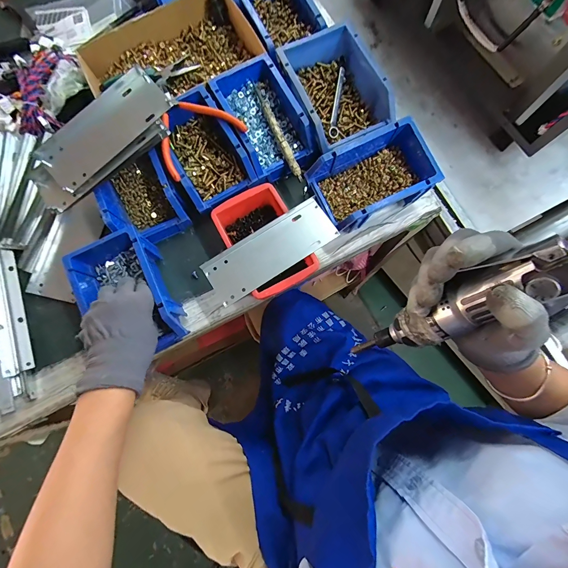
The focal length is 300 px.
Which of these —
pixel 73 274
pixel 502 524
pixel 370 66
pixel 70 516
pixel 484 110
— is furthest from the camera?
pixel 484 110

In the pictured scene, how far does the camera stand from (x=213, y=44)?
1.726ft

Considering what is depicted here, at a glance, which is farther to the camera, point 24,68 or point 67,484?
point 24,68

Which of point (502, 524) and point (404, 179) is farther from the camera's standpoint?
point (404, 179)

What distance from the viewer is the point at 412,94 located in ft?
1.795

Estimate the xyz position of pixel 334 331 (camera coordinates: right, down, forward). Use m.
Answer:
(0.096, 0.090, 0.570)

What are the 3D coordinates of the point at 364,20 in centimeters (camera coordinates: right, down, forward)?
(15.8, -51.4, 58.2)

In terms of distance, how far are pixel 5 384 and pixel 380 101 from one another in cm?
67.1

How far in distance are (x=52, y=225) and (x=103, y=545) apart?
0.422 metres

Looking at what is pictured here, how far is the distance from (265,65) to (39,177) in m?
0.359

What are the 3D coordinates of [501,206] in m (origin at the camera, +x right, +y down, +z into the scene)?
(0.357, -0.128, 0.490)

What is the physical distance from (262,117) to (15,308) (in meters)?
0.465

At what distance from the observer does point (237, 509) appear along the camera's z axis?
0.406 m

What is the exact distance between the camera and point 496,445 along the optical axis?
249 millimetres

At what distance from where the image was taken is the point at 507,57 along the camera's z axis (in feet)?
1.603

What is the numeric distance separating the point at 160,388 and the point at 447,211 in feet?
2.396

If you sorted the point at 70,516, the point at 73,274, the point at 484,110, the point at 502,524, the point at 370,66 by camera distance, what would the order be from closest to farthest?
the point at 502,524
the point at 70,516
the point at 73,274
the point at 370,66
the point at 484,110

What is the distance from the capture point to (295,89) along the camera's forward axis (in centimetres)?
42.7

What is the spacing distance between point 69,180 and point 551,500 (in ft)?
1.821

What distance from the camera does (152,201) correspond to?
462 millimetres

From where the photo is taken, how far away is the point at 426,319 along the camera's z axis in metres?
0.261

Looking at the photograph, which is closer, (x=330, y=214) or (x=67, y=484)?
(x=67, y=484)

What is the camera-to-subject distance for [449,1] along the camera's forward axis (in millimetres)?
457
